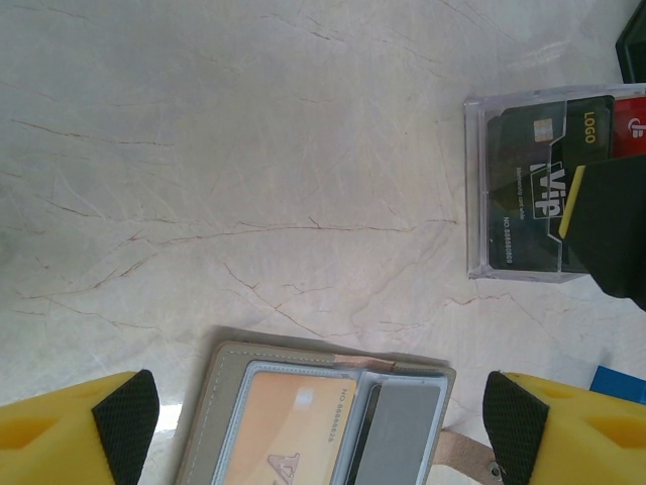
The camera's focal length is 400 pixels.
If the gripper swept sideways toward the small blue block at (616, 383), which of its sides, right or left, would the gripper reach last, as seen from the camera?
right

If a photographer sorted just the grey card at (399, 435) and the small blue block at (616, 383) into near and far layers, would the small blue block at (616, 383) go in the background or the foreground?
the background

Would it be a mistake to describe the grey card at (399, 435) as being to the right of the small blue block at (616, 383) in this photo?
yes

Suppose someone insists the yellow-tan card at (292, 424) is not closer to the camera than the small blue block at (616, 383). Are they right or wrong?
wrong

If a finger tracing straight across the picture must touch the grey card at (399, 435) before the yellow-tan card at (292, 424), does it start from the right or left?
right

